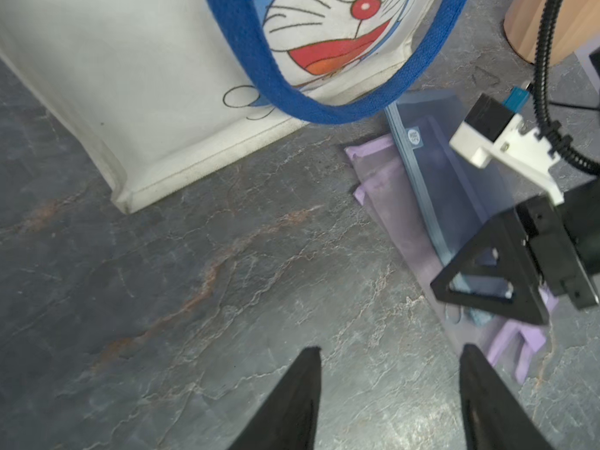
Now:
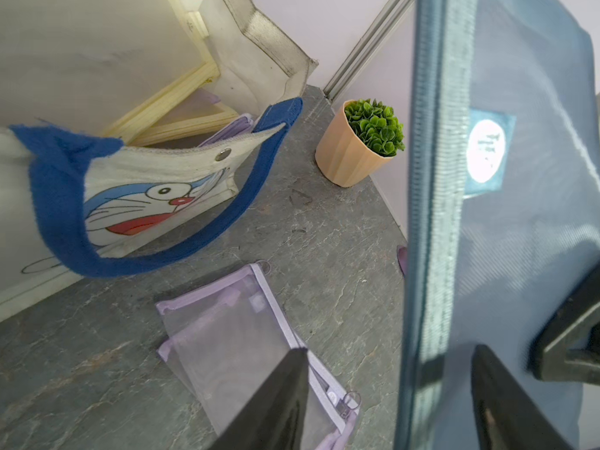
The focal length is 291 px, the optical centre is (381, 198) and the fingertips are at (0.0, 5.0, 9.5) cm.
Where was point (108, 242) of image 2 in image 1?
[294, 79]
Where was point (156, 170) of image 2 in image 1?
out of view
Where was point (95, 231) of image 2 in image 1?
[278, 54]
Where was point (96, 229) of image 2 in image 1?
[278, 50]
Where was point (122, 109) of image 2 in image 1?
out of view
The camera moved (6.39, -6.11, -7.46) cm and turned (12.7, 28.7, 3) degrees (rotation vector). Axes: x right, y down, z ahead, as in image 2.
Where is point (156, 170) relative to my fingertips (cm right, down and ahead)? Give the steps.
Match in image 1: out of view, so can't triangulate
Depth ≈ 17.0 cm
Right of the camera = (x - centre x) · depth / focal length = (156 - 381) · 17.0 / 291 = -13.1 cm
Down from the camera = (y - centre y) · depth / focal length = (170 - 198) · 17.0 / 291 = -1.6 cm
Offset = (right, down, depth) - fingertips = (-13.1, -1.6, 17.0) - (0.0, 5.0, 9.5) = (-13.1, -6.6, 7.5) cm
Would closing now pinch that exact spot? no
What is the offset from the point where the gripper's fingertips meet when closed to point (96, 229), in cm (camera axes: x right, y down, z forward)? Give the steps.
Match in image 1: (278, 50)
Lens distortion: small
Without the rotation = (278, 50) rotated by (-12.7, -28.7, -3) degrees = (72, 96)
Shift in y = 96 - 229 = -133 px
Pixels from centre = 96 - 198 = -102 px
Depth = (focal length · move down - pixels from centre · move ahead) / shift = (291 · (-6.11) - (-102) · (-7.46)) / (-133) = (-1778.01 - 760.92) / (-133) = -2538.93 / (-133) = 19.1 cm
Right of the camera ≈ -18.8 cm
Down from the camera ≈ 1.9 cm
Offset = (right, down, depth) - fingertips = (-18.8, 1.9, 19.1) - (0.0, 5.0, 9.5) = (-18.8, -3.1, 9.6) cm
Would closing now pinch that exact spot? no
